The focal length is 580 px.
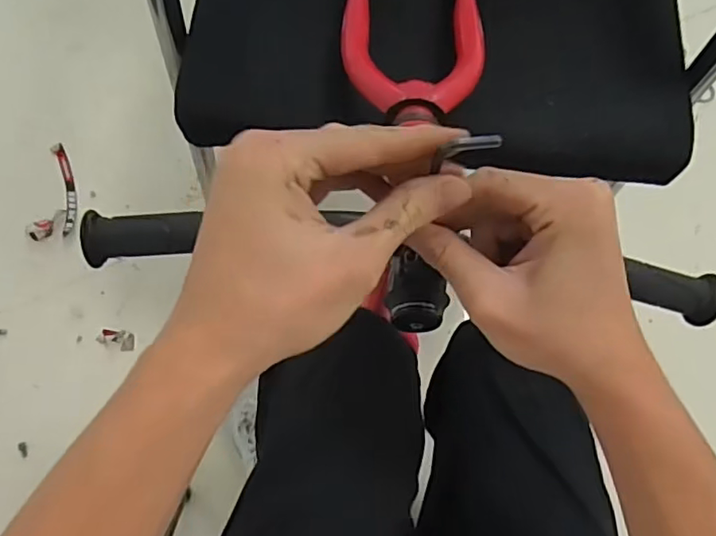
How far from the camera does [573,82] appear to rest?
53.8cm

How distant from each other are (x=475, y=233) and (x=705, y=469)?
145 millimetres

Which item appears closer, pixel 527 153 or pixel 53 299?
pixel 527 153

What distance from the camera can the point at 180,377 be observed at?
0.677 feet

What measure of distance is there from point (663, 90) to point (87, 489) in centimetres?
56.3

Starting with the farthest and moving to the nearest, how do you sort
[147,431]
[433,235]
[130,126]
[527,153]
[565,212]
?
[130,126]
[527,153]
[433,235]
[565,212]
[147,431]

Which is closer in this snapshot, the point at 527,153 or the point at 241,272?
the point at 241,272

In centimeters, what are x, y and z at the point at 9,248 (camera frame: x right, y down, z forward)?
(-56.4, -3.2, 92.8)

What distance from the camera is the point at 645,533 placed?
0.880 feet

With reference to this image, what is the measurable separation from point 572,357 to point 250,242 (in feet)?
0.482

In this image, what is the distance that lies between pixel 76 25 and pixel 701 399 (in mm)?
1223

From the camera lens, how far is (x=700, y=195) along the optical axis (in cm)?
101.5

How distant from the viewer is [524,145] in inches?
20.66

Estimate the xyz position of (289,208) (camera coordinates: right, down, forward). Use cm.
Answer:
(-2.5, -2.2, 21.5)

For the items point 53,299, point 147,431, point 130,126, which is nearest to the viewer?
point 147,431

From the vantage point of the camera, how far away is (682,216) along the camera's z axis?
101.9cm

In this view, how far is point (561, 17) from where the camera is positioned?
565 millimetres

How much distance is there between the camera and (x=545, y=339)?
10.09 inches

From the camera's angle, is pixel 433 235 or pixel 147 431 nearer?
pixel 147 431

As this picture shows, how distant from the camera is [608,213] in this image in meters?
0.243

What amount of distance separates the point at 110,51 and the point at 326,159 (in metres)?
1.002

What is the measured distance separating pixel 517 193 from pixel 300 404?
0.803ft

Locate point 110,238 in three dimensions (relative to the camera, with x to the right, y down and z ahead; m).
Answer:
(-0.154, -0.019, 0.358)
